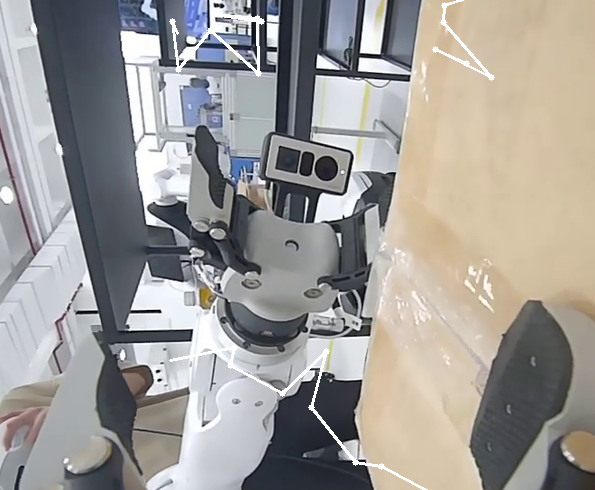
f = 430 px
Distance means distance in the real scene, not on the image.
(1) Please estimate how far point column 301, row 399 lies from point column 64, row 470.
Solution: Approximately 87.0 cm.
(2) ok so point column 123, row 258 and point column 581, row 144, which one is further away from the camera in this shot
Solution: Point column 123, row 258.
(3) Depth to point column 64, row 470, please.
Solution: Approximately 7.4 cm.
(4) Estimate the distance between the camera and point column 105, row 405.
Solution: Approximately 9.1 cm.
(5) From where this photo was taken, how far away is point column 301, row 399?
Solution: Approximately 89.3 cm.
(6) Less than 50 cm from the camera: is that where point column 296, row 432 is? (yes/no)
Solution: No.
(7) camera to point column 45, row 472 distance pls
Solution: Approximately 7.7 cm.
